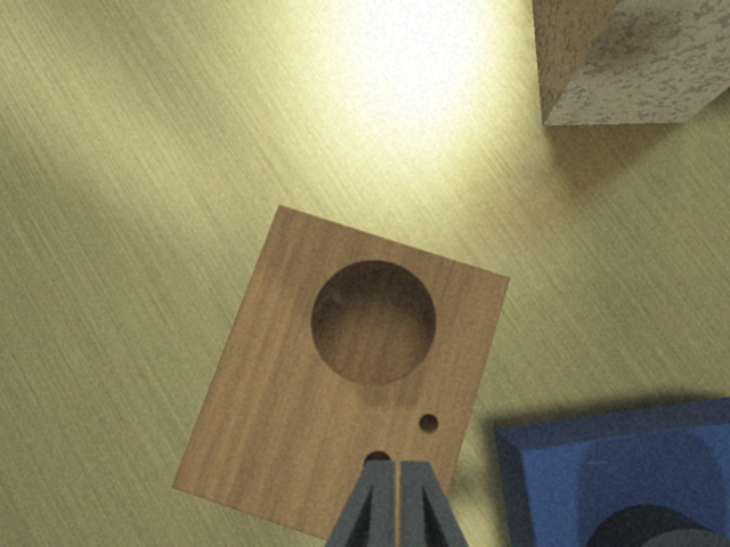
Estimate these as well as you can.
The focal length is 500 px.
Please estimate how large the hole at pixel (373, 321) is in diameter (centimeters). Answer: 3.2
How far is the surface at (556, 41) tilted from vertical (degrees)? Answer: 0
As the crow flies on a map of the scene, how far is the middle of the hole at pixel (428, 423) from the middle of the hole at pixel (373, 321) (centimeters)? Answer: 2.9
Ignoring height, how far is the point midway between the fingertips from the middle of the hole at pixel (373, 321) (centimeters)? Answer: 3.6
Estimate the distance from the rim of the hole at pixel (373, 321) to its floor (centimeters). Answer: 1.6
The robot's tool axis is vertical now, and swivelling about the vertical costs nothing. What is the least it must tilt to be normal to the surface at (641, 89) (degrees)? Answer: 90
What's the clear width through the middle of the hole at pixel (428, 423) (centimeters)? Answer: 0.5
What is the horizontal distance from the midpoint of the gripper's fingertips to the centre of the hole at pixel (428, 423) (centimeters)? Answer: 1.2
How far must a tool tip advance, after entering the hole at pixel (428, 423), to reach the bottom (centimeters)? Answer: 0.5
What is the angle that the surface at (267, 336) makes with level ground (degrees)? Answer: 0
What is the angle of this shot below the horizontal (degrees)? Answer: 80
